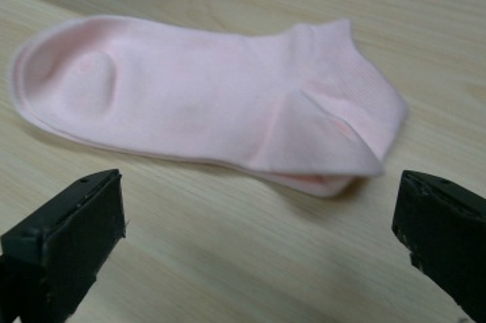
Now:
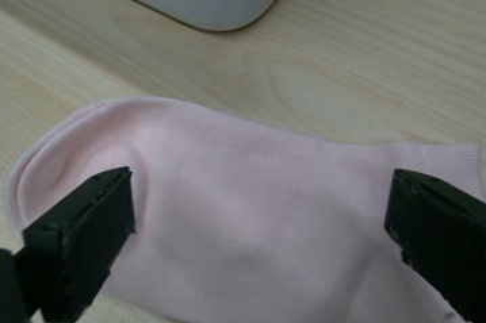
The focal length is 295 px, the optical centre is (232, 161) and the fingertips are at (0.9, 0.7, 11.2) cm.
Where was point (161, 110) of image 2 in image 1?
[122, 25]
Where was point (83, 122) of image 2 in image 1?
[65, 30]
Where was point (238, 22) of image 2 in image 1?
out of view
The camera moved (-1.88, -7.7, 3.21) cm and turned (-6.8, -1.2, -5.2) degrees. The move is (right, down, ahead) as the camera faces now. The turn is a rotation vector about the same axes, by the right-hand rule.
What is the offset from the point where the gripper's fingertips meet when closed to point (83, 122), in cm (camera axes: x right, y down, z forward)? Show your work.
Same point in image 1: (65, 30)
Lens distortion: small
Without the rotation = (65, 30) rotated by (6.8, 1.2, 5.2) degrees = (77, -28)
Disparity in y = -28 − 122 = -150 px
Pixels from centre = -28 − 161 = -189 px
Depth = (focal length × move down − pixels from centre × move ahead) ÷ disparity = (295 × (-7.7) − (-189) × 3.21) ÷ (-150) = (-2271.5 − (-606.69)) ÷ (-150) = -1664.81 ÷ (-150) = 11.1 cm
Right of the camera = (x − centre x) × depth ÷ focal length = (83 − 232) × 11.1 ÷ 295 = -5.6 cm
Down from the camera = (y − centre y) × depth ÷ focal length = (122 − 161) × 11.1 ÷ 295 = -1.5 cm
From the fingertips = (right, down, depth) − fingertips = (-5.6, -1.5, 11.1) − (0.9, 0.7, 11.2) = (-6.5, -2.2, -0.1) cm
Would closing now pinch that exact spot? no
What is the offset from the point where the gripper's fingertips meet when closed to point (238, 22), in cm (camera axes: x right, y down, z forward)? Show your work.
Same point in image 1: out of view, so can't triangulate
Depth by eye ≈ 14.0 cm
Right of the camera = (x − centre x) × depth ÷ focal length = (238 − 232) × 14.0 ÷ 295 = 0.3 cm
Down from the camera = (y − centre y) × depth ÷ focal length = (22 − 161) × 14.0 ÷ 295 = -6.6 cm
From the fingertips = (right, down, depth) − fingertips = (0.3, -6.6, 14.0) − (0.9, 0.7, 11.2) = (-0.6, -7.3, 2.8) cm
Would closing now pinch that exact spot? no
